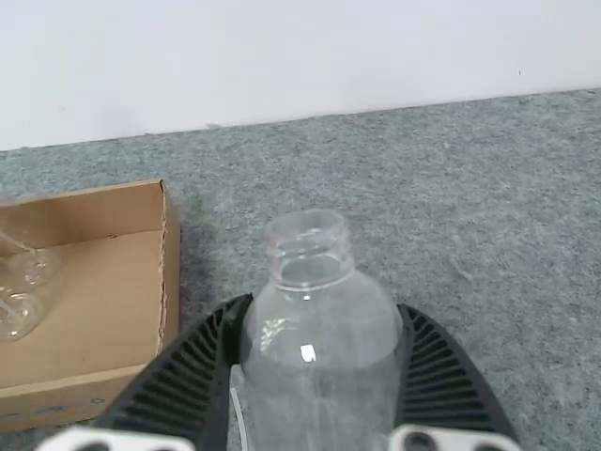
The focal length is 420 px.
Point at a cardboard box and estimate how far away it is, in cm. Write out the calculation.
Position in the image: (111, 295)
Edge pixels: (89, 190), (89, 417)
Apparent size = 417 - 190 = 227 px
Actual size: about 16.4 cm
Distance from the camera = focal length * actual size / apparent size = 420 * 16.4 / 227 = 30.3 cm
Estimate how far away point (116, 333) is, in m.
0.305
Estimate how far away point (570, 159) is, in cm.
42.1
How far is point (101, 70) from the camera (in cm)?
41.3
